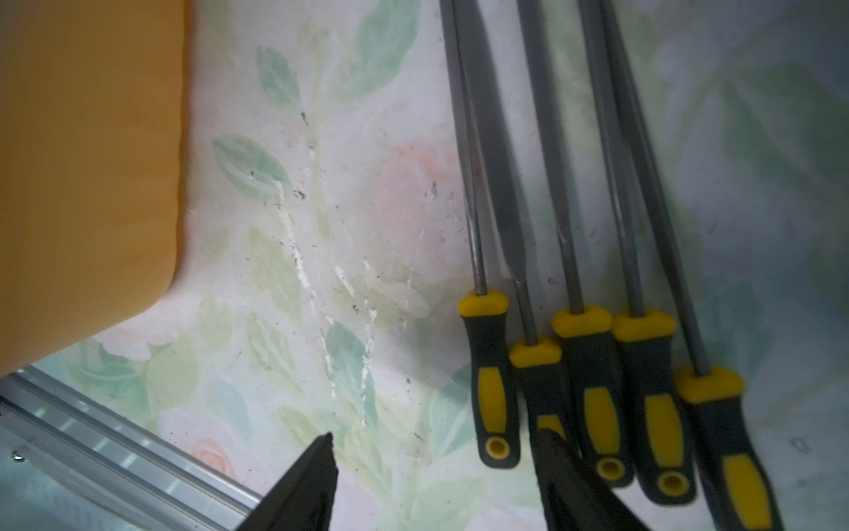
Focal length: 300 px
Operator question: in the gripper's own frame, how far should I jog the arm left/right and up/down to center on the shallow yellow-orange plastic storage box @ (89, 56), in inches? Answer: 3.7 to the left, then 4.0 up
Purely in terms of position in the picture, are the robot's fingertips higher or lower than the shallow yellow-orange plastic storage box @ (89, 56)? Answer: lower
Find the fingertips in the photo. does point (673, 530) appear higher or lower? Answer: lower
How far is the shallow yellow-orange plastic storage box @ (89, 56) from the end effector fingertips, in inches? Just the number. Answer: 5.6
